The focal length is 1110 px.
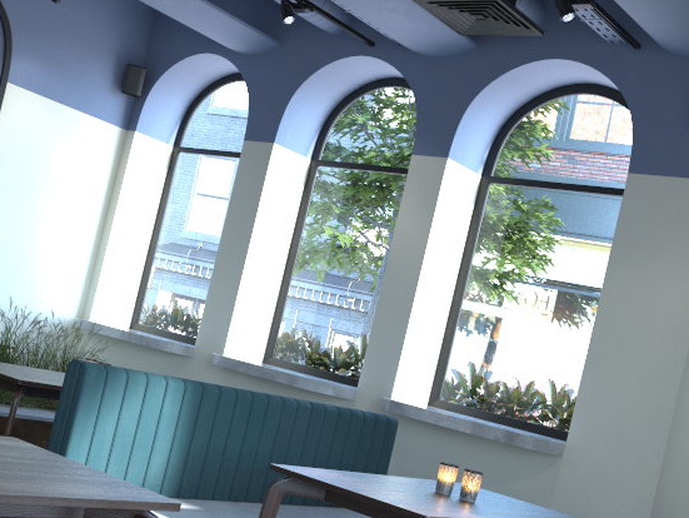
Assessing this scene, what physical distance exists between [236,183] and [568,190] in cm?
262

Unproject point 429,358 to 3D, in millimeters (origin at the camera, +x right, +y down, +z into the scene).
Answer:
(595, 700, 7805)

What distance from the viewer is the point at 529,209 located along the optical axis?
25.5ft

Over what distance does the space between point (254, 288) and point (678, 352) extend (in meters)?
3.44

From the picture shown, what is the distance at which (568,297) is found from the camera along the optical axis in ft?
24.4

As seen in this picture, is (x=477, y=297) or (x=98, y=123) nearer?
(x=477, y=297)

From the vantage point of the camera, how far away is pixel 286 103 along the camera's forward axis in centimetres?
861

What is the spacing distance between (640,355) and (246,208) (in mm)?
3377

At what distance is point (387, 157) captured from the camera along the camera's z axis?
28.1 ft

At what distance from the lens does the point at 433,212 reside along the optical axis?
761cm

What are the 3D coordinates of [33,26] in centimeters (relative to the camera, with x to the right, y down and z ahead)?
(-247, -183, 876)

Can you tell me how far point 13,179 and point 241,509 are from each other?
16.1ft

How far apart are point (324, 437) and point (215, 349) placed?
3.27 meters

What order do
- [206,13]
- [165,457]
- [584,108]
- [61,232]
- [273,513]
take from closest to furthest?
1. [273,513]
2. [165,457]
3. [584,108]
4. [206,13]
5. [61,232]

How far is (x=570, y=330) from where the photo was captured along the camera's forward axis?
7.39 m

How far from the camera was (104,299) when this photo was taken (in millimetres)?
9541

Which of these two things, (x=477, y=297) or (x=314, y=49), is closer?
(x=477, y=297)

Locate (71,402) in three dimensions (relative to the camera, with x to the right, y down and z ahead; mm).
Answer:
(-1039, 545, 4158)

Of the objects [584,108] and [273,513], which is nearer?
[273,513]

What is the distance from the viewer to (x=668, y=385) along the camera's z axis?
643 centimetres

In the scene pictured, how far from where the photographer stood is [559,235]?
7.58 metres

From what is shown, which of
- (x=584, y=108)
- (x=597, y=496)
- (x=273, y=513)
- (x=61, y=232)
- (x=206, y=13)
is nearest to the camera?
(x=273, y=513)

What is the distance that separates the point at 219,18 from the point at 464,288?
270 cm
